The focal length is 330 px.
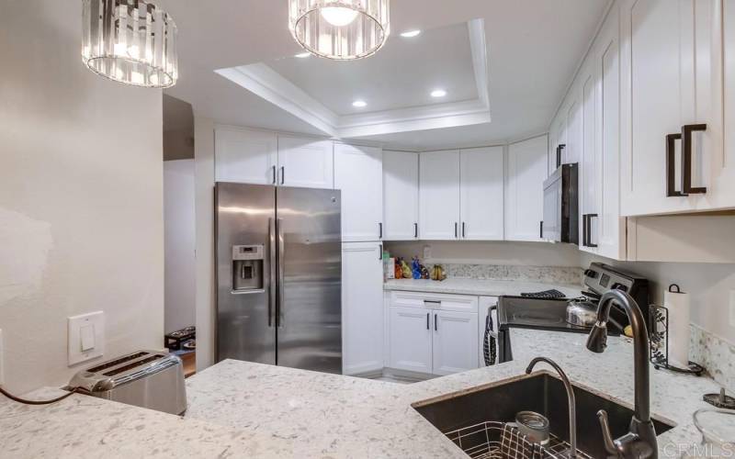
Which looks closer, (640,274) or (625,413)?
(625,413)

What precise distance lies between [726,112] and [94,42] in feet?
4.38

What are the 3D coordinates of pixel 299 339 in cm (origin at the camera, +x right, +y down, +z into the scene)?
(-57, 91, 271)

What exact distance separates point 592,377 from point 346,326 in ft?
7.08

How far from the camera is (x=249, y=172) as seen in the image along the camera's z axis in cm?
266

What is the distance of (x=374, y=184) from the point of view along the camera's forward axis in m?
3.25

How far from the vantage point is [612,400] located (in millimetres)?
1083

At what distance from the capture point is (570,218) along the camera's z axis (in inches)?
72.4

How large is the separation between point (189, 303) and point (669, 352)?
182 inches

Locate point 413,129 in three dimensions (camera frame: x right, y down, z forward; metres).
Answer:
(0.41, -0.87, 2.87)

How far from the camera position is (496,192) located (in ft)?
10.6

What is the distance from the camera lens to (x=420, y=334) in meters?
3.13

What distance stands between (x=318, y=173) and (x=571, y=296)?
2382 millimetres

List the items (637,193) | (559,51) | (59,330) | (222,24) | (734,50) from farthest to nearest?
(559,51)
(222,24)
(637,193)
(59,330)
(734,50)

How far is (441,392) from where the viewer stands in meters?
1.08

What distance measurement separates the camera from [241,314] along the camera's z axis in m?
2.50

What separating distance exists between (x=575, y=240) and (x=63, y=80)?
2.23 metres

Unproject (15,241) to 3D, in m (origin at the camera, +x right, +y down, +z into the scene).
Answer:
(-0.78, 0.03, 0.73)

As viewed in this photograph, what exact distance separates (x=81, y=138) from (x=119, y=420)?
0.70 meters

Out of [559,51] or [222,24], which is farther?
[559,51]

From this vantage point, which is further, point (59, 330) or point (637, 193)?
point (637, 193)

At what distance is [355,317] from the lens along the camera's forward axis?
10.2 ft

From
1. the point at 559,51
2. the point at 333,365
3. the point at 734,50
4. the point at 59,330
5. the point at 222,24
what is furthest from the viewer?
the point at 333,365
